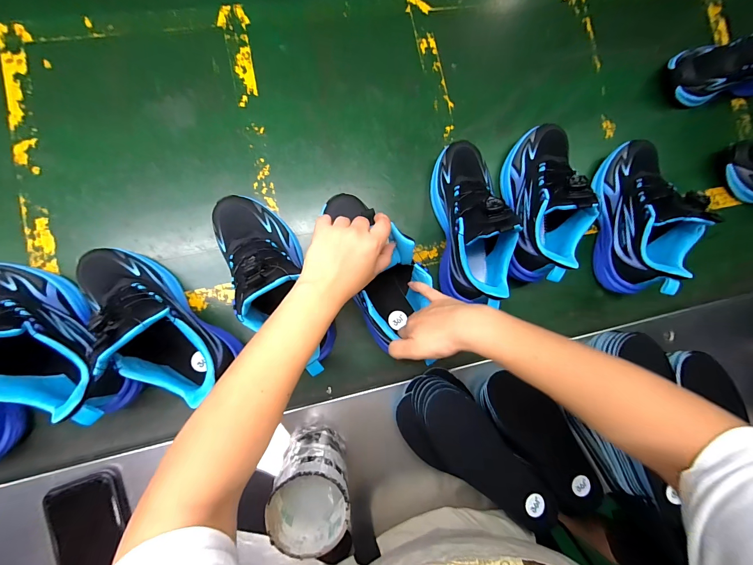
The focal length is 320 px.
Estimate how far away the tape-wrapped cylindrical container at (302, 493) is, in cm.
37.4
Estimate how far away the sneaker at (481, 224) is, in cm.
44.0
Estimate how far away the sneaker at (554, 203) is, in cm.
46.5
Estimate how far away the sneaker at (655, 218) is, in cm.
48.6
